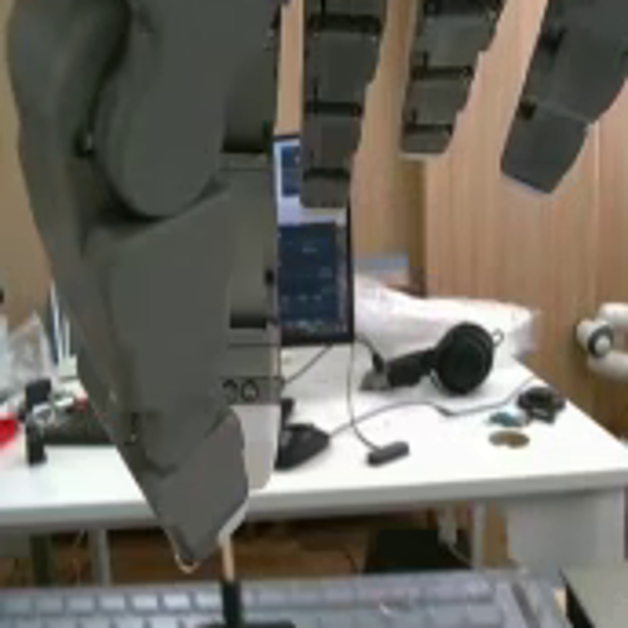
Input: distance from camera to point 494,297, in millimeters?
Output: The distance from the camera to point 494,297 is 2414 mm.
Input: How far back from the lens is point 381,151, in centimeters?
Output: Seen from the camera, point 381,151 lies at a depth of 253.0 cm.
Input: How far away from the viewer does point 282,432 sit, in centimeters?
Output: Relative to the camera, point 282,432 sits at a depth of 74.3 cm.
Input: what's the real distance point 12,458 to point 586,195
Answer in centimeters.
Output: Going straight from point 12,458 to point 586,195 covers 246.8 cm.
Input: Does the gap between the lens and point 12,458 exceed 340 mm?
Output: yes
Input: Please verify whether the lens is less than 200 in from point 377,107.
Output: yes
